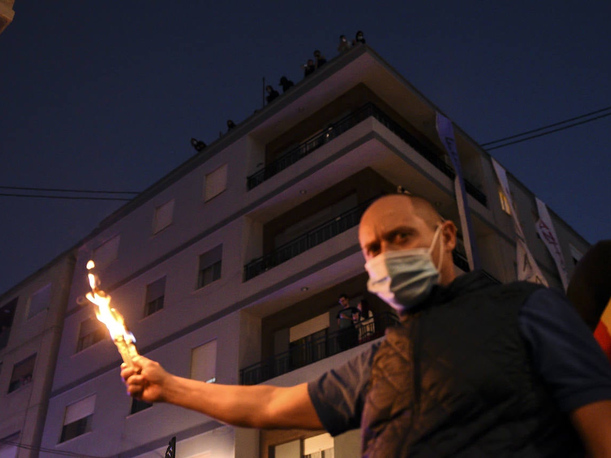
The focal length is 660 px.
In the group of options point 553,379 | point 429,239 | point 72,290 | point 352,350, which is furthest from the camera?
point 72,290

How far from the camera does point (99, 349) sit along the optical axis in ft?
73.8

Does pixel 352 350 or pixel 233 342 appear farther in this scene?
pixel 233 342

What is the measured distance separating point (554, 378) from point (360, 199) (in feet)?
55.9

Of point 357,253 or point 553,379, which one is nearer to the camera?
point 553,379

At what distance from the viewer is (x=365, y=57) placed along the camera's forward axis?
1991cm

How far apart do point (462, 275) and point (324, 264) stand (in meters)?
15.3

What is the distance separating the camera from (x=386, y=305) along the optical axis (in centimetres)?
1654

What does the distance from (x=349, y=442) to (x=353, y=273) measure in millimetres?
4498

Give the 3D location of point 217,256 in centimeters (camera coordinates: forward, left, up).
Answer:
(2088, 276, -86)

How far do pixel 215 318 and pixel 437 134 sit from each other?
970 cm

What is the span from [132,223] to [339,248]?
10802 millimetres

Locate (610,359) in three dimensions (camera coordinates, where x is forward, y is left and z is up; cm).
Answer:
(211, -95, -41)

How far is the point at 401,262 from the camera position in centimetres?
223

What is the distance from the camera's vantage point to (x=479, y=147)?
23490mm

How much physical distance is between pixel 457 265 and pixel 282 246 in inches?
196

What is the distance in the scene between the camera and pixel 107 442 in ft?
65.7

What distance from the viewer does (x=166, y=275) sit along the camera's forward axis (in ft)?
72.5

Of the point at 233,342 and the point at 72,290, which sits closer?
the point at 233,342

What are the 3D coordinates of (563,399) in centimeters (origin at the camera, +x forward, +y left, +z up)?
(169, -65, -43)

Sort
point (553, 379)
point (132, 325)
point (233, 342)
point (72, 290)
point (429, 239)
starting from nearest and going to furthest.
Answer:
point (553, 379) < point (429, 239) < point (233, 342) < point (132, 325) < point (72, 290)

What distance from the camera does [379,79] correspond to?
68.1ft

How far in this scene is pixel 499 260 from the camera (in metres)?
21.0
